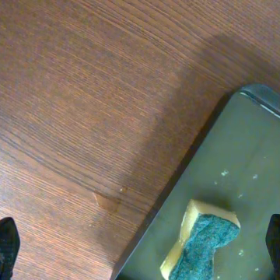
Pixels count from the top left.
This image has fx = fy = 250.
**Should you shift left or right to be lined up with the dark green tray at <268, 179>?**
Right

**quick check: the sponge at <206, 241> left or right of the tool tip**
Right

**How far in the gripper's pointing direction does the dark green tray at <268, 179> lie beyond the fingertips? Use millimetres.**
About 164 mm

**What's the along-axis gap between the gripper tips and the sponge at <206, 241>? Use millimetres.**
About 116 mm

